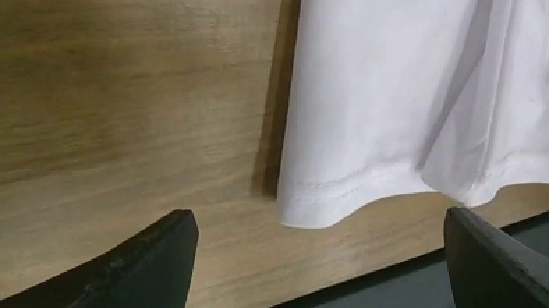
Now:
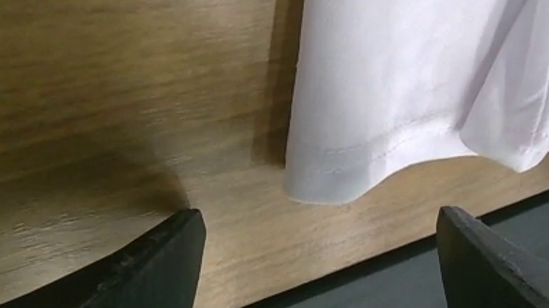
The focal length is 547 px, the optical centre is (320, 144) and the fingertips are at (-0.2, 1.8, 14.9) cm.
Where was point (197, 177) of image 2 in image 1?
[205, 205]
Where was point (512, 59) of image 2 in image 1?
[462, 112]
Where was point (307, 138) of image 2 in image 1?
[294, 174]
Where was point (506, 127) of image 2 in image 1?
[455, 167]
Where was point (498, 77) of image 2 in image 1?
[450, 126]
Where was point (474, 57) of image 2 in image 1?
[431, 111]
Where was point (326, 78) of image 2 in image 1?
[310, 127]
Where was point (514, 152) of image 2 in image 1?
[462, 188]
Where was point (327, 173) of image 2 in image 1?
[311, 203]
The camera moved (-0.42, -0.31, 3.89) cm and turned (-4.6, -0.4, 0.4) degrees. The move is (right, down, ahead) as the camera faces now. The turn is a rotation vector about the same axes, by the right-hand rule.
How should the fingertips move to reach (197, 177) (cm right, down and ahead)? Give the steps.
Match in image 1: (205, 205)
Lens distortion: small
Without the rotation = (205, 205) rotated by (4.6, 0.4, -0.4) degrees = (210, 162)
Parallax in y = 162 - 177 = -15 px
Pixels from centre = 162 - 144 = 18 px
Depth = (focal length * move down - pixels from centre * move ahead) / parallax = (547 * (-0.31) - 18 * 3.89) / (-15) = (-169.57 - 70.02) / (-15) = -239.59 / (-15) = 16.0 cm
Right of the camera = (x - centre x) * depth / focal length = (197 - 320) * 16.0 / 547 = -3.6 cm
Down from the camera = (y - centre y) * depth / focal length = (177 - 144) * 16.0 / 547 = 1.0 cm
Offset = (right, down, depth) - fingertips = (-3.6, 1.0, 16.0) - (-0.2, 1.8, 14.9) = (-3.4, -0.8, 1.1) cm
Between the fingers? maybe
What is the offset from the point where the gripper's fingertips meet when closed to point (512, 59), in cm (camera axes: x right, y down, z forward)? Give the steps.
Match in image 1: (462, 112)
Lens distortion: small
Without the rotation = (462, 112) rotated by (4.6, 0.4, -0.4) degrees = (467, 67)
Parallax in x = 467 - 512 = -45 px
Pixels from centre = 467 - 320 = 147 px
Depth = (focal length * move right - pixels from centre * move ahead) / parallax = (547 * (-0.42) - 147 * 3.89) / (-45) = (-229.74 - 571.83) / (-45) = -801.57 / (-45) = 17.8 cm
Right of the camera = (x - centre x) * depth / focal length = (512 - 320) * 17.8 / 547 = 6.2 cm
Down from the camera = (y - centre y) * depth / focal length = (59 - 144) * 17.8 / 547 = -2.8 cm
Offset = (right, down, depth) - fingertips = (6.2, -2.8, 17.8) - (-0.2, 1.8, 14.9) = (6.4, -4.6, 2.9) cm
Between the fingers? no
